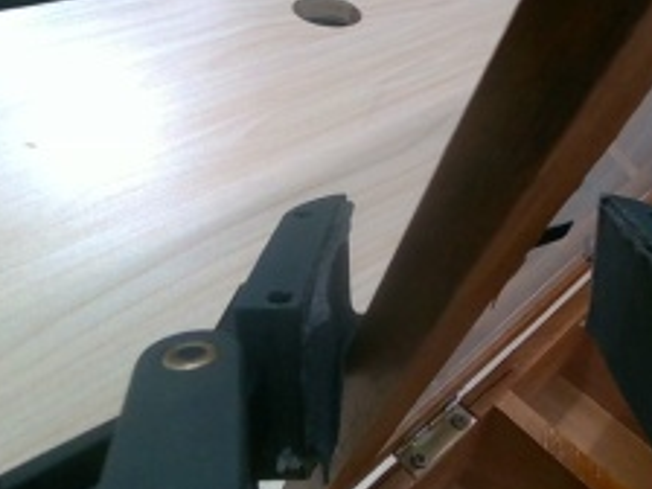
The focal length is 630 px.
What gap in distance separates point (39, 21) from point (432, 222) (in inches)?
15.60

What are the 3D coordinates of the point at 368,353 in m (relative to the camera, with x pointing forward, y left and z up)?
(0.083, -0.006, -0.014)

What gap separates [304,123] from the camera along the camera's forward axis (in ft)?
1.140

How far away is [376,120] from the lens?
0.356 m

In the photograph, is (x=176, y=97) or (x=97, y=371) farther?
(x=176, y=97)

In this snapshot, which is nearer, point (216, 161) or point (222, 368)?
point (222, 368)

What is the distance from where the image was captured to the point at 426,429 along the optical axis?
16.7 centimetres

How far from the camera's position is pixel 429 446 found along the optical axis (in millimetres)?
164

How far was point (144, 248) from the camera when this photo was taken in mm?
274

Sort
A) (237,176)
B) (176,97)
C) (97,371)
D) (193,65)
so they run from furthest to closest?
(193,65)
(176,97)
(237,176)
(97,371)

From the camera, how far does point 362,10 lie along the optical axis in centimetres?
46.0

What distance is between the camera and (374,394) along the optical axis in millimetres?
85

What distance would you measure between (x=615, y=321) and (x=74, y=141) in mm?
292

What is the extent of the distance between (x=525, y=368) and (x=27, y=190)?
224 millimetres

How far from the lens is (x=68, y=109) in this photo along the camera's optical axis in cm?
33.6

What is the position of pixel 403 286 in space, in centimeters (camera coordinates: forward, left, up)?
(7.4, -0.9, -0.5)

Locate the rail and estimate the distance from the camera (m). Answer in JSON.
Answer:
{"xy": [551, 77], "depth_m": 0.051}

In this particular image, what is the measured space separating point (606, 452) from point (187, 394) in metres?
0.205
